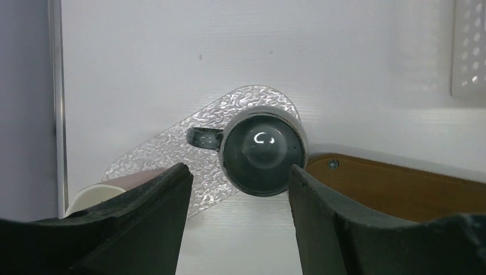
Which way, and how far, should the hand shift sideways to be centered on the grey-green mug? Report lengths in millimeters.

right by 18

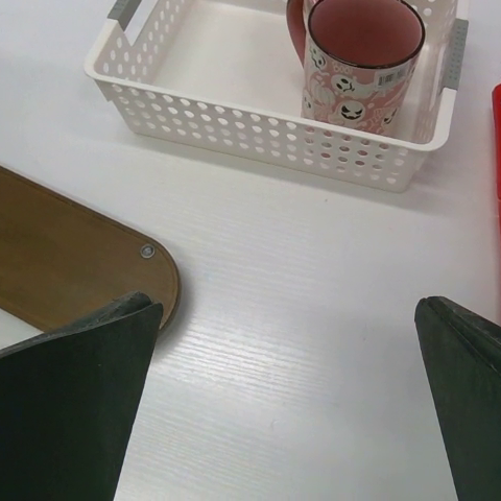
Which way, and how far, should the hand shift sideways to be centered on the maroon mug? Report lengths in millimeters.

right by 48

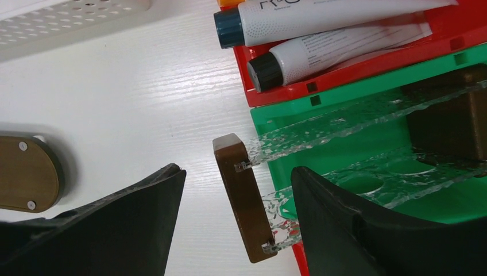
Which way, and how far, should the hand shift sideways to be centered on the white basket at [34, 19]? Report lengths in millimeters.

left by 186

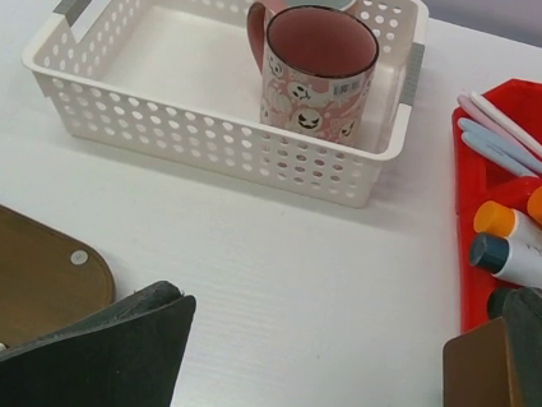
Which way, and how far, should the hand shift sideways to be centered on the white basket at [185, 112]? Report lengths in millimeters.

left by 127

